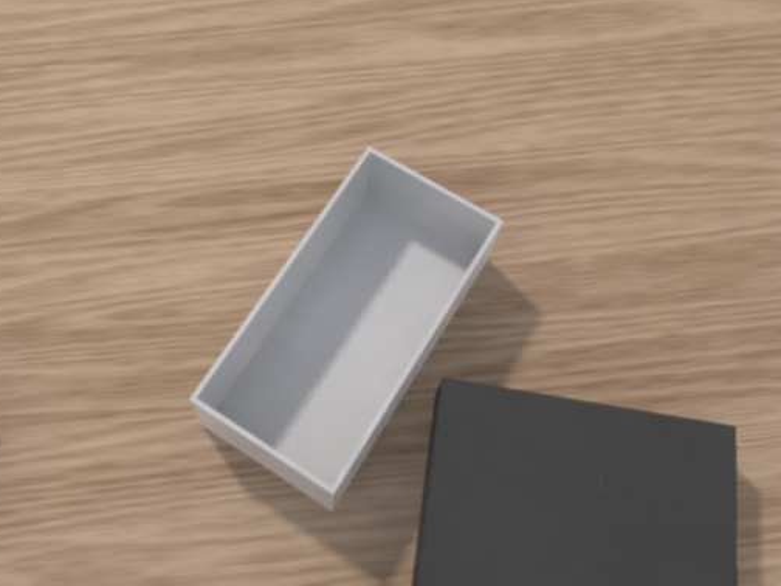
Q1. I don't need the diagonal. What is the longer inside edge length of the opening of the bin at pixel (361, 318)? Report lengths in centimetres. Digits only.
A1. 10.3

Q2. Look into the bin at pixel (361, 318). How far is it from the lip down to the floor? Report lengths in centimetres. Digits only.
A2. 3.2

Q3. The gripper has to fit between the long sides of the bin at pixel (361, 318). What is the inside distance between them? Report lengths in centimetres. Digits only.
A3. 5.0

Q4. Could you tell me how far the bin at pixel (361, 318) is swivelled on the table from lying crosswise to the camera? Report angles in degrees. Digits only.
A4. 59

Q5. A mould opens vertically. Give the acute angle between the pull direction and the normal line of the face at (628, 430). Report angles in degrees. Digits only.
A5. 0

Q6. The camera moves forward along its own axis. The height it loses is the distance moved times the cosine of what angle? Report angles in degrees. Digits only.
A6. 21

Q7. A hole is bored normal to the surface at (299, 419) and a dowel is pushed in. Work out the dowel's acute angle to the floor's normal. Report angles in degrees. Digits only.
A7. 0

